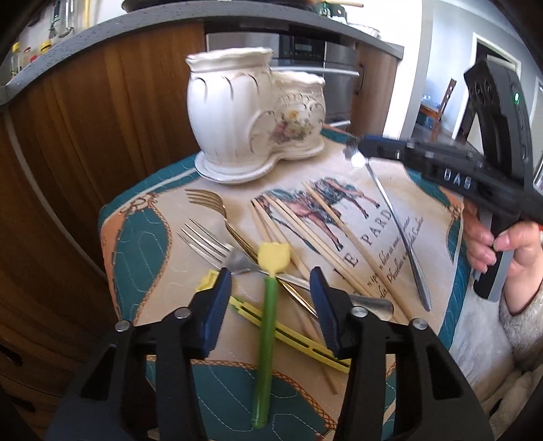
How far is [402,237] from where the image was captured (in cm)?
19.1

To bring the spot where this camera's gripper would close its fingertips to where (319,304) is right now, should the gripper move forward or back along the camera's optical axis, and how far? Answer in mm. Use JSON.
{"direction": "back", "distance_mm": 36}

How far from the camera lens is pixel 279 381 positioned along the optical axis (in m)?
0.108

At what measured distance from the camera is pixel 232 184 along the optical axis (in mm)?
242

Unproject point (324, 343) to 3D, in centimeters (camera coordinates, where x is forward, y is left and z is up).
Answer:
(12.6, -3.9, -8.6)

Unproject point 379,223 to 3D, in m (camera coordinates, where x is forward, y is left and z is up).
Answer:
(0.206, -0.121, -0.001)

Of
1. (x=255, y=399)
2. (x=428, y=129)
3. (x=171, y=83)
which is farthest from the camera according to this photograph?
(x=428, y=129)

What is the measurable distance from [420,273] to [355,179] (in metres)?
0.149

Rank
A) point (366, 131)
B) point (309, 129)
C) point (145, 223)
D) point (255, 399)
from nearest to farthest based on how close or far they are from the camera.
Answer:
1. point (255, 399)
2. point (145, 223)
3. point (309, 129)
4. point (366, 131)

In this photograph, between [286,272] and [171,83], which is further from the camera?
[171,83]

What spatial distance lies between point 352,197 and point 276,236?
10.8 cm

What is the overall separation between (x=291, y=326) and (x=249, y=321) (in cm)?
3.0

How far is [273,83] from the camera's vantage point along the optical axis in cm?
17.6

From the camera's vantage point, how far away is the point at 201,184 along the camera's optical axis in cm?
24.3

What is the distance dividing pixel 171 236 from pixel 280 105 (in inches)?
6.79

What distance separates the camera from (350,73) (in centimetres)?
54.6

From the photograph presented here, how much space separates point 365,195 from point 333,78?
1.961 ft

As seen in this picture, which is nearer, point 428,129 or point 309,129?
point 309,129

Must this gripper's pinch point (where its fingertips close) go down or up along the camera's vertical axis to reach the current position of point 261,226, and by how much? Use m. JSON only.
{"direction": "up", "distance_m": 0.031}

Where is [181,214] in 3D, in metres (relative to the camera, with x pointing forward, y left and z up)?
(0.206, 0.092, 0.008)

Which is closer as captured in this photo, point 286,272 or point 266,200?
point 286,272

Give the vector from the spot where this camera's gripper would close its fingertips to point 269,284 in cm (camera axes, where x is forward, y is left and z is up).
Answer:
(0.9, -0.1, -0.8)

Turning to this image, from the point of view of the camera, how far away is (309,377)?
110 millimetres

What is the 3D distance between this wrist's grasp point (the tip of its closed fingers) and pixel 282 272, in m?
0.026

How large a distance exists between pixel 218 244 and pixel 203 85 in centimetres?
14.6

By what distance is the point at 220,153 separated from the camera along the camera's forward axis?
0.202 metres

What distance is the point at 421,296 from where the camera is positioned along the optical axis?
14.4cm
